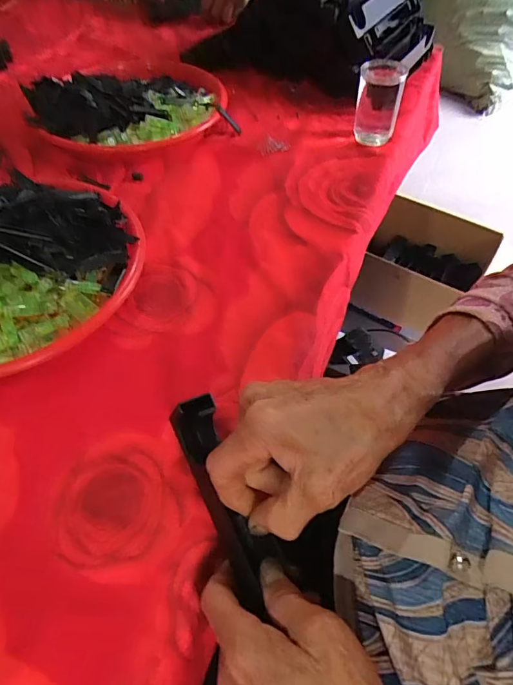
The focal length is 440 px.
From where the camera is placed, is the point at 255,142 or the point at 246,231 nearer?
the point at 246,231

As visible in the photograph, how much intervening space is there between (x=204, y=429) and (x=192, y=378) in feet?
0.235

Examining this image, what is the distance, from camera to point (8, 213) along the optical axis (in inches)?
14.79

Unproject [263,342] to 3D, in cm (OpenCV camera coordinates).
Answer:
(0.6, 0.0, 37.5)

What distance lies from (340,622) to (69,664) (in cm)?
15.5

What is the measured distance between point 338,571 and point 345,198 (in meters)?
0.368

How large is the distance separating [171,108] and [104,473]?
445 millimetres

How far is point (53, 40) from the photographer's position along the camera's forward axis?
775 mm

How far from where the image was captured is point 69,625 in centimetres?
25.6

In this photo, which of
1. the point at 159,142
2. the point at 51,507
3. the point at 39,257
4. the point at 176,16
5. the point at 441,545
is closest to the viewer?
the point at 441,545

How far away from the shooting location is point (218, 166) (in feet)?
1.719

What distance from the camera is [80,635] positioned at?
254mm

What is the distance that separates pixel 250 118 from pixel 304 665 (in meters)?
0.581

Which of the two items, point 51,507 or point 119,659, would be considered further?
point 51,507

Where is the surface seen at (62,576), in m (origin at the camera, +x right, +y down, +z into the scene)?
(-0.119, 0.143, 0.270)

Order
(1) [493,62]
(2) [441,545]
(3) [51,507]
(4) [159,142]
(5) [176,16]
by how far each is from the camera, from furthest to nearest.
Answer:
(1) [493,62], (5) [176,16], (4) [159,142], (3) [51,507], (2) [441,545]

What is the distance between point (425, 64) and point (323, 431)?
2.502 ft

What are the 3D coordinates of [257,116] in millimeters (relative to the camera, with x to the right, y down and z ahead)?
(1, -299, 584)

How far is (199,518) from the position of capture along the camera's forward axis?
28.6 cm

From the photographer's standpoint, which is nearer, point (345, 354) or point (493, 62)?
point (345, 354)

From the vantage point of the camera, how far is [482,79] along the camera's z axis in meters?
1.915

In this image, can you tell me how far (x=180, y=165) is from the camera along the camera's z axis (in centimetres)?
51.4

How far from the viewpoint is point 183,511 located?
290mm
